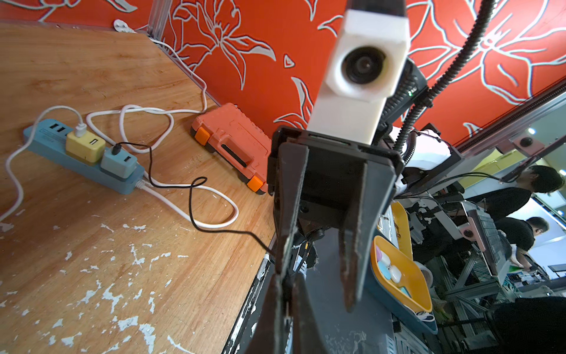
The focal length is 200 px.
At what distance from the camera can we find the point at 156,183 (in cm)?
41.3

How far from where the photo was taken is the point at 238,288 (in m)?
0.41

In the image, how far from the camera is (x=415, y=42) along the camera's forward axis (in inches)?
21.34

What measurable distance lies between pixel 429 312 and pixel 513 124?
0.58 m

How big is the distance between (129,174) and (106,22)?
0.55 m

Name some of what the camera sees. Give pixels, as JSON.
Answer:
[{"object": "thin black charging cable", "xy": [190, 211]}]

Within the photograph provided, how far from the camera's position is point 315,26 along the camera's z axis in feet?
1.95

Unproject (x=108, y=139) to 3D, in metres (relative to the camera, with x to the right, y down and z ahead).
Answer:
(-0.359, -0.060, 0.400)

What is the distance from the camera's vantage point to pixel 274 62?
0.67 meters

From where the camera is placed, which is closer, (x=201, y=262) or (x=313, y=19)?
(x=201, y=262)

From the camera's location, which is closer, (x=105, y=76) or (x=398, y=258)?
(x=105, y=76)

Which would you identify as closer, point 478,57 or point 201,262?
point 201,262

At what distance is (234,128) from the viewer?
59.9 centimetres

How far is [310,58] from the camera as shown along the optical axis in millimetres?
637

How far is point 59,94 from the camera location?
0.39m

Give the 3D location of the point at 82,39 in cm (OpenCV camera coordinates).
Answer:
(-51.4, -31.0, 49.8)

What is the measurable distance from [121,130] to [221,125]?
0.741 feet

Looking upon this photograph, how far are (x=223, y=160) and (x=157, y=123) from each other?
18.1 centimetres
